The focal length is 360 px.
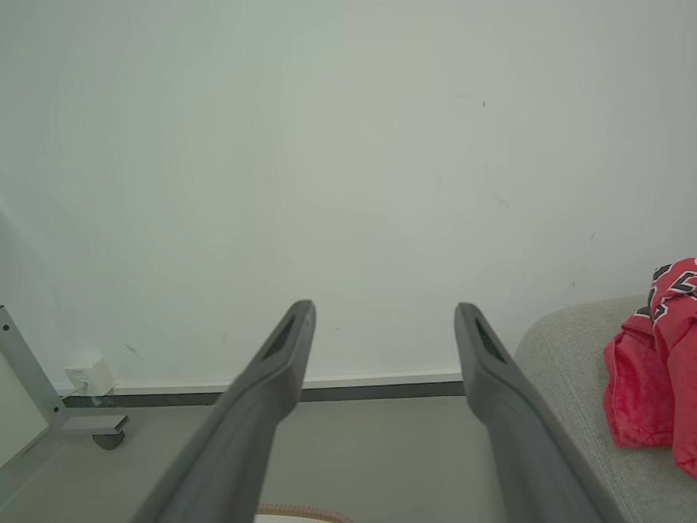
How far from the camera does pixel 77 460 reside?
84.3 cm

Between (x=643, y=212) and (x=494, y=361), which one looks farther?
(x=643, y=212)

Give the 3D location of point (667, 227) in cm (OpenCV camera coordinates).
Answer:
(56.1, -6.3, 55.7)

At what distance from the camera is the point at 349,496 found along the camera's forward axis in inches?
23.86

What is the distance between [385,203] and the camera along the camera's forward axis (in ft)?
2.166

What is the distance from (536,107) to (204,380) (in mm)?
942

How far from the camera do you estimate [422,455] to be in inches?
25.61

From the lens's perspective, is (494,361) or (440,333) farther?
(440,333)

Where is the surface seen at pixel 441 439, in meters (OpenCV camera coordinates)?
(0.186, 0.364, 0.675)

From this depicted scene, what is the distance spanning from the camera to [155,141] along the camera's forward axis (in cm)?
71.8

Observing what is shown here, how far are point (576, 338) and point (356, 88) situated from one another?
504 millimetres

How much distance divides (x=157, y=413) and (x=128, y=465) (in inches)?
6.47

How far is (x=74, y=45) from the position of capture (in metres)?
0.684

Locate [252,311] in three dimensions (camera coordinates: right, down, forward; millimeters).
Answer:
(-215, 115, 811)

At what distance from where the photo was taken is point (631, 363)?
0.265 metres

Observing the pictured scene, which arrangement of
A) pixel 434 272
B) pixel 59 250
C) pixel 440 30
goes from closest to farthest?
pixel 440 30 → pixel 434 272 → pixel 59 250

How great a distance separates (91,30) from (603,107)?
2.860 ft

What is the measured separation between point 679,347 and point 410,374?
60.6 cm

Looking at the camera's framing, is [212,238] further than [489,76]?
Yes

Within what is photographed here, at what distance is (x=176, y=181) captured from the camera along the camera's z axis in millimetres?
738

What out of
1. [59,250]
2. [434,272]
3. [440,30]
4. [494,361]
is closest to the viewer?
[494,361]

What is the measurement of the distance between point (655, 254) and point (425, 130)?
476mm

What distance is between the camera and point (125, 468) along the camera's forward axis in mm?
790
